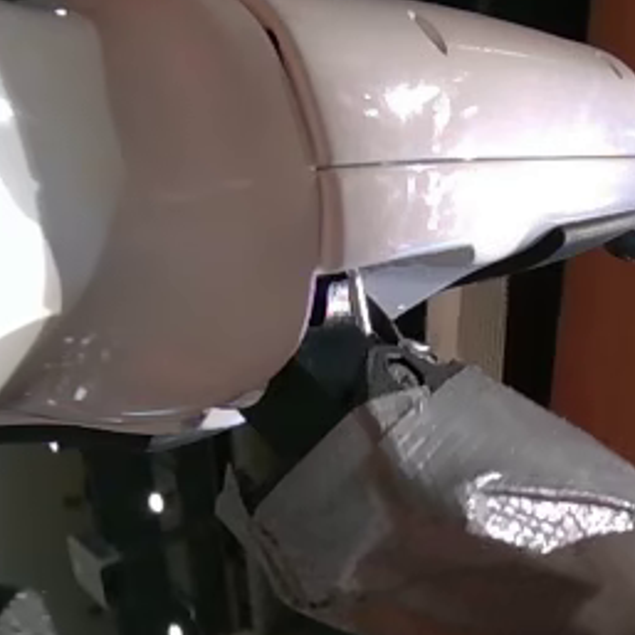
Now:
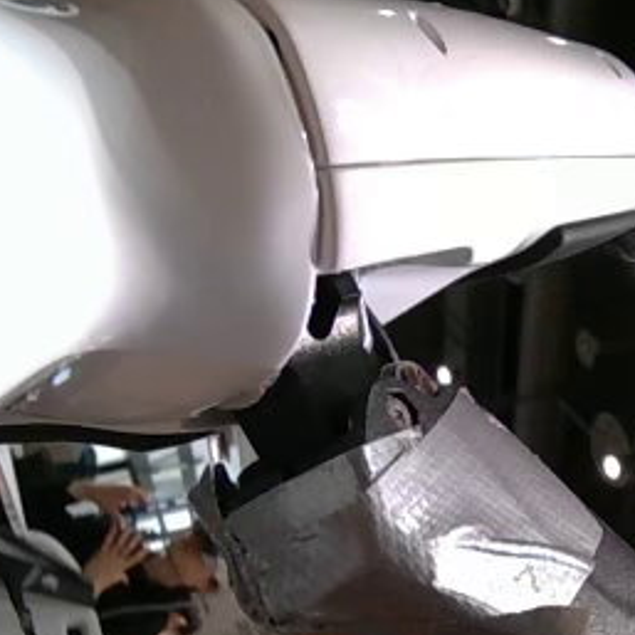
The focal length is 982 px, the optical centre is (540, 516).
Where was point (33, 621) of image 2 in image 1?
out of view
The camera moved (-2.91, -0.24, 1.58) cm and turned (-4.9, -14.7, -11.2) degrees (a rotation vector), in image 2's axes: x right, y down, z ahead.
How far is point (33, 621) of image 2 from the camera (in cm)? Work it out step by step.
Same point in image 1: out of view, so can't triangulate
Depth by eye ≈ 172.4 cm
